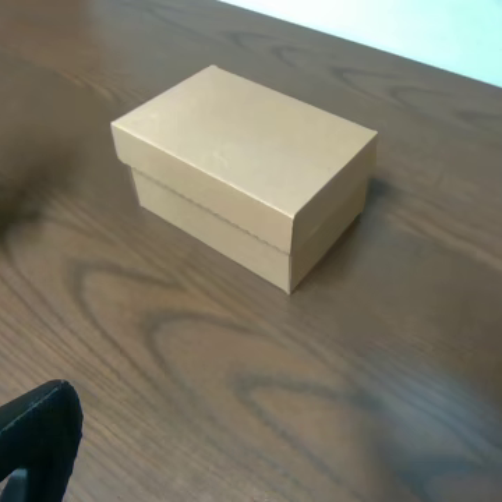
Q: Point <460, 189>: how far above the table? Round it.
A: Measured up from the table, point <460, 189> is at 0 in.
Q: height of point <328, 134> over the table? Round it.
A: Relative to the table, the height of point <328, 134> is 4 in.
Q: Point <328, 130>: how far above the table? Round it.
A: Point <328, 130> is 4 in above the table.
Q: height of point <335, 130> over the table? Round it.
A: Measured up from the table, point <335, 130> is at 4 in.
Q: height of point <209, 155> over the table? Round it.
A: Relative to the table, the height of point <209, 155> is 4 in.
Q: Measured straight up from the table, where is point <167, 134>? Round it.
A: Relative to the table, the height of point <167, 134> is 4 in.
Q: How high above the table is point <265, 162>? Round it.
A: Measured up from the table, point <265, 162> is at 4 in.
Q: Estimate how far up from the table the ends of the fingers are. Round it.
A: To bring its tips level with the table, the hand must descend 10 in.
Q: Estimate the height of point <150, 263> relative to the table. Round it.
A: Point <150, 263> is 0 in above the table.
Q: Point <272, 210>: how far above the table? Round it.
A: Measured up from the table, point <272, 210> is at 4 in.
